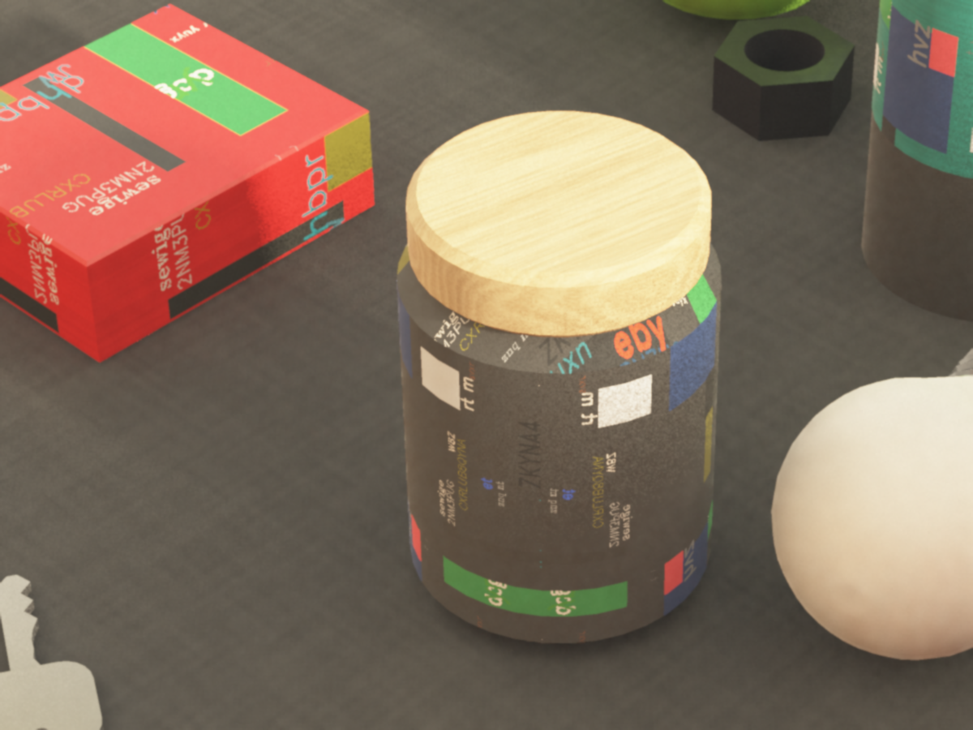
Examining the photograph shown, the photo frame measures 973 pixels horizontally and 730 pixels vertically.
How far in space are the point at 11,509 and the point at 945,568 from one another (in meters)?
0.21

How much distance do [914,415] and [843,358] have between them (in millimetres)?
106

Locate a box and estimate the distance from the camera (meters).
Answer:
[165,177], 0.649 meters

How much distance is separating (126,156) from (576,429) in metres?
0.18

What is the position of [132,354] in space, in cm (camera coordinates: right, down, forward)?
(-8.3, -0.3, 64.3)

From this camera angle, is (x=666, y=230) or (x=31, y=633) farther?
(x=31, y=633)

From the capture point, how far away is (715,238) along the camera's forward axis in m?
0.68

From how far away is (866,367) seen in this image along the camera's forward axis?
0.63 m

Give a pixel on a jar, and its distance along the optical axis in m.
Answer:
(559, 375), 0.513 m

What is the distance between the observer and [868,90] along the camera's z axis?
28.60 inches

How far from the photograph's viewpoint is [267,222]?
66.1 cm

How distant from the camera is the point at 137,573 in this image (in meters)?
0.58

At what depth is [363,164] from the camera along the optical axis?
26.70 inches

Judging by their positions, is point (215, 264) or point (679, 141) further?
point (679, 141)

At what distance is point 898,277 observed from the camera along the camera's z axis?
0.65 metres

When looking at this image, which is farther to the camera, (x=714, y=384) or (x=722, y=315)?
(x=722, y=315)

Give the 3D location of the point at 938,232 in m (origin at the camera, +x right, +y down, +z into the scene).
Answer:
(0.105, -0.031, 0.635)

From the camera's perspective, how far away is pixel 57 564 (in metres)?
0.59

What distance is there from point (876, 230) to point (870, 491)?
0.466ft
